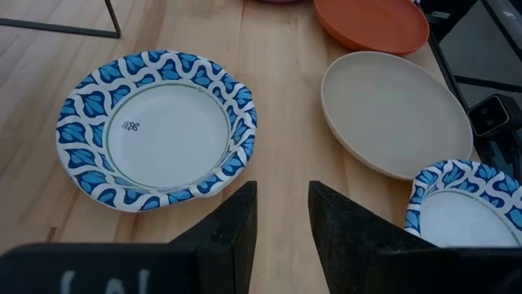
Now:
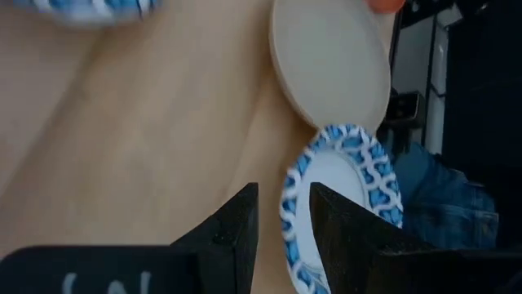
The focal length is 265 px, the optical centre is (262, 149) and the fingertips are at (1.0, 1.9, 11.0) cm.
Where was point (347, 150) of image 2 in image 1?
[451, 185]
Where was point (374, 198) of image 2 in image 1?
[516, 218]
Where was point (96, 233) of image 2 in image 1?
out of view
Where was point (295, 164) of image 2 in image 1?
[407, 223]
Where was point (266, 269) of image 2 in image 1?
out of view
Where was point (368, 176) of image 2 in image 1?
[494, 200]
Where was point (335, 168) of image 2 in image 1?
[450, 206]
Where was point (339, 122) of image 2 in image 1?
[427, 166]
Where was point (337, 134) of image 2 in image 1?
[431, 176]
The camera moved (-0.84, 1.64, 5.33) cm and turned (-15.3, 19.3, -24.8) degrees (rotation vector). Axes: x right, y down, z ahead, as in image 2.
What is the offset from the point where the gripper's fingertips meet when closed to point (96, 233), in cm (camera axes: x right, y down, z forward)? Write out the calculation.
Match in image 1: out of view, so can't triangulate
Estimated depth ≈ 17.4 cm
Right of the camera ≈ -11.1 cm
Down from the camera ≈ 5.5 cm
Offset = (right, down, depth) - fingertips = (-11.1, 5.5, 17.4) - (1.0, 1.9, 11.0) = (-12.1, 3.6, 6.4) cm
Is that point where the fingertips would close? no
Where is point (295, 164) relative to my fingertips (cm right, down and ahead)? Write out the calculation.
Match in image 1: (407, 223)
Lens distortion: small
Without the rotation = (407, 223) rotated by (15.3, -19.3, 24.8) degrees = (281, 177)
Disparity in x = 281 - 295 = -14 px
Pixels from centre = 281 - 262 = 19 px
Depth = (focal length · move right - pixels from centre · move ahead) / disparity = (265 · (-0.84) - 19 · 5.33) / (-14) = (-222.6 - 101.27) / (-14) = -323.87 / (-14) = 23.1 cm
Right of the camera = (x - centre x) · depth / focal length = (295 - 262) · 23.1 / 265 = 2.9 cm
Down from the camera = (y - centre y) · depth / focal length = (164 - 149) · 23.1 / 265 = 1.3 cm
Offset = (right, down, depth) - fingertips = (2.9, 1.3, 23.1) - (1.0, 1.9, 11.0) = (1.9, -0.6, 12.1) cm
Is that point where the fingertips would close? no
